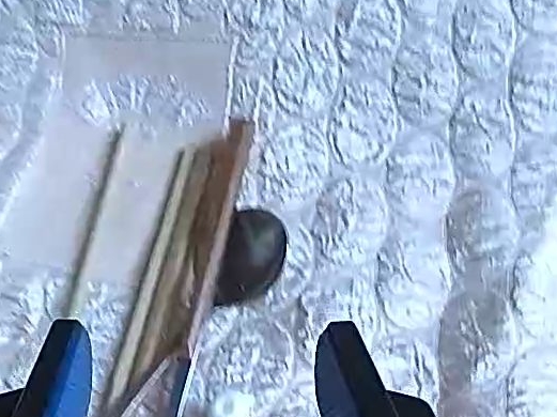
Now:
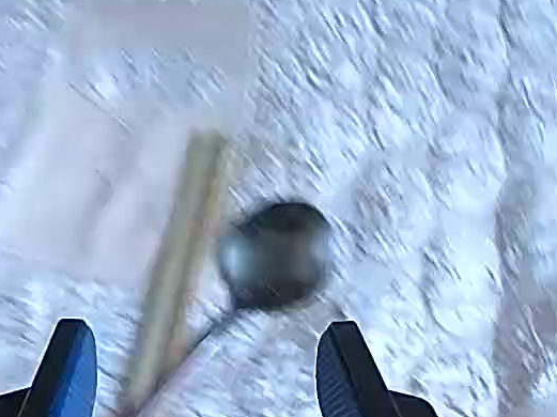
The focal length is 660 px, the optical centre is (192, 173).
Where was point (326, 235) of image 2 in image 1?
[291, 241]
